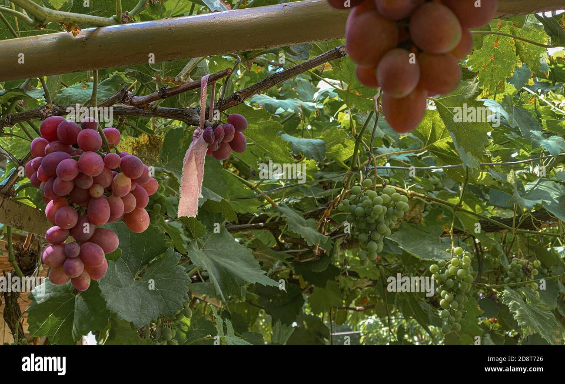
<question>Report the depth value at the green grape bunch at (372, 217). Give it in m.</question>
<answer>1.200 m, roughly.</answer>
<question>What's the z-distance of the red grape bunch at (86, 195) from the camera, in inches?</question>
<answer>The depth is 30.8 in.</answer>
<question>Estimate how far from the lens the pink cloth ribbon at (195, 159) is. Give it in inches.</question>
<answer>29.7 in.</answer>
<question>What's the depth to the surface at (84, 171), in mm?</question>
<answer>767 mm from the camera.</answer>
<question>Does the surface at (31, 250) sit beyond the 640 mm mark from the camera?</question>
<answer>yes</answer>
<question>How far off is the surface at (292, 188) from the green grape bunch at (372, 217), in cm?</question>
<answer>Straight line: 28.5 cm.</answer>
